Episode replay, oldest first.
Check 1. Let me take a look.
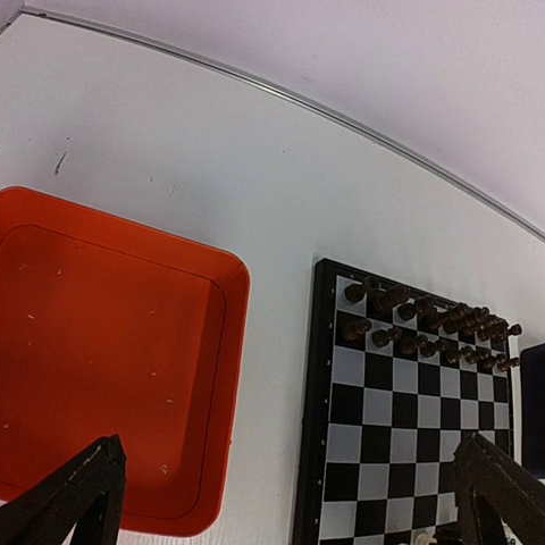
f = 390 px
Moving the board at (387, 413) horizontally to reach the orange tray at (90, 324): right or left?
left
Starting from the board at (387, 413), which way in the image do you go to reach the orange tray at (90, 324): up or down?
up
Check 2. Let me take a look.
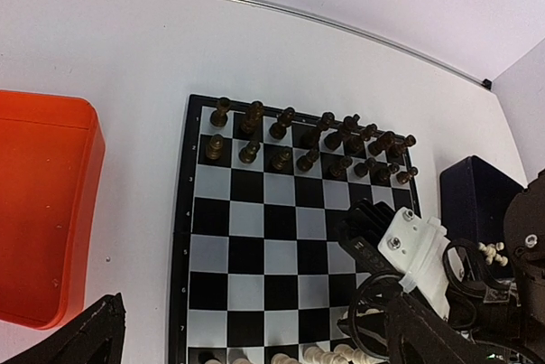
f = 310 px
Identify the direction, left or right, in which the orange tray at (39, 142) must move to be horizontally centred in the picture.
right
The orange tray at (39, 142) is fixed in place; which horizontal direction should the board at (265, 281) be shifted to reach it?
left
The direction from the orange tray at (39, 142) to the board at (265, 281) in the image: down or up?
down
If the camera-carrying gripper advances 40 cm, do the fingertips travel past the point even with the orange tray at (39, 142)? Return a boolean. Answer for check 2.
True
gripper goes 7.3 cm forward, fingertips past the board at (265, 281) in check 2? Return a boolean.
False
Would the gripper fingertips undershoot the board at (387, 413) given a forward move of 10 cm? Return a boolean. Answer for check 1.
True
